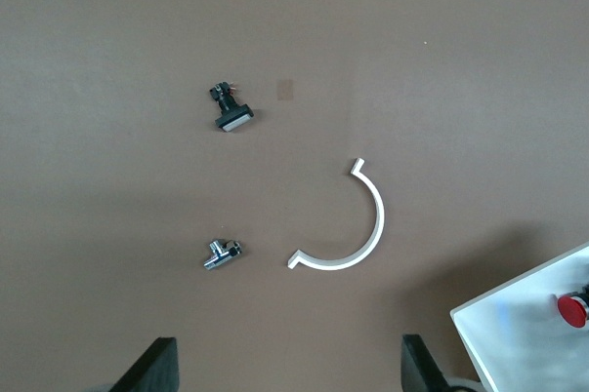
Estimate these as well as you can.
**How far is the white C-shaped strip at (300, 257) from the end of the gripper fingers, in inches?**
approx 16.0 in

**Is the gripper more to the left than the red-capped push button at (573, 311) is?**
Yes

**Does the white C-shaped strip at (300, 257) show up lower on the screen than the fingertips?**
No.

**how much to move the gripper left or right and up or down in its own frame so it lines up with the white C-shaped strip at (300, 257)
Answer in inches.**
The sideways and vertical offset from the gripper's axis to the white C-shaped strip at (300, 257) is 0.5 in left and 2.3 in down.

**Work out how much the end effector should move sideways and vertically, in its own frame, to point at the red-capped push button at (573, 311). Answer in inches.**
The gripper should go 12.3 in right and 3.6 in down.

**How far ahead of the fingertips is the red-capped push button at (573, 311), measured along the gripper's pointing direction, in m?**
Looks like 0.270 m.

